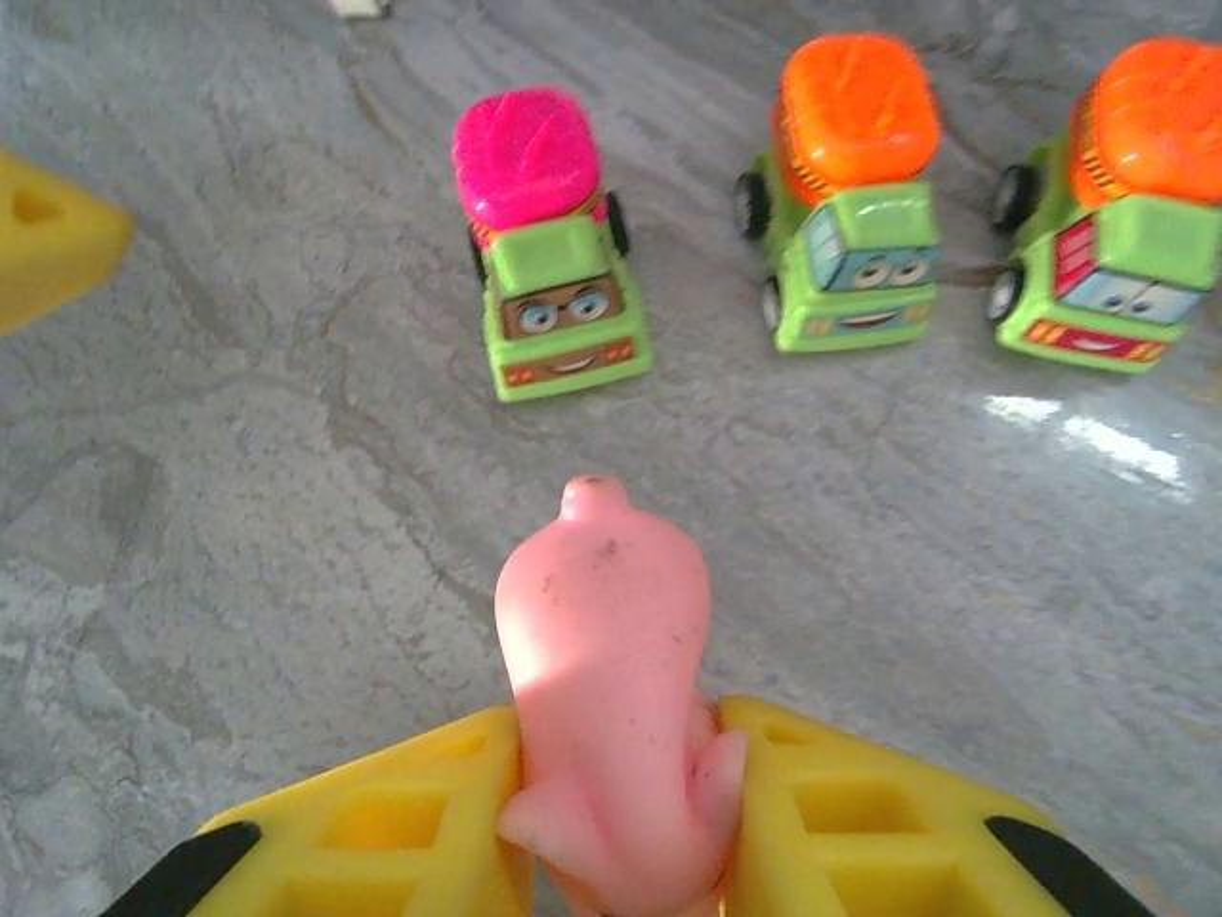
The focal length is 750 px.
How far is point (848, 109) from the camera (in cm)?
12.4
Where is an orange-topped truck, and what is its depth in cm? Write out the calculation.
Pixel: (1110, 211)
Edge pixels: (1098, 368), (1117, 55)
Size in pixels = √((1117 − 1098)² + (368 − 55)²) = 314 px
Actual size ≈ 5.4 cm
Distance = focal length × actual size / size in pixels = 750 × 5.4 / 314 = 12.9 cm
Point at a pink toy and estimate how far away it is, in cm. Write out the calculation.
Pixel: (524, 151)
Edge pixels: (455, 175), (595, 147)
Size in pixels = √((595 − 455)² + (175 − 147)²) = 143 px
Actual size ≈ 2.5 cm
Distance = focal length × actual size / size in pixels = 750 × 2.5 / 143 = 13.1 cm
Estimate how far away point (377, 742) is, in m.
0.131
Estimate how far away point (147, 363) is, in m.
0.157
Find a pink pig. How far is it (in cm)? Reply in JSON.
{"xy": [625, 807], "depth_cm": 7.1}
